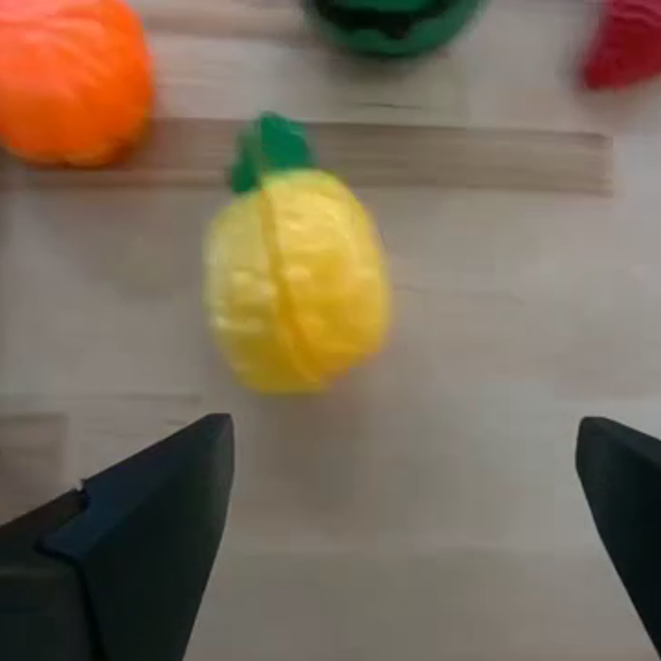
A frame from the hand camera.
[INFO] estimated width of the yellow toy lemon at (298, 283): 4.6 cm
[INFO] estimated 3D distance, the orange fruit at (52, 61) to the yellow toy lemon at (298, 283): 8.7 cm
[INFO] depth of the orange fruit at (52, 61): 15.2 cm
[INFO] physical length of the yellow toy lemon at (298, 283): 7.9 cm
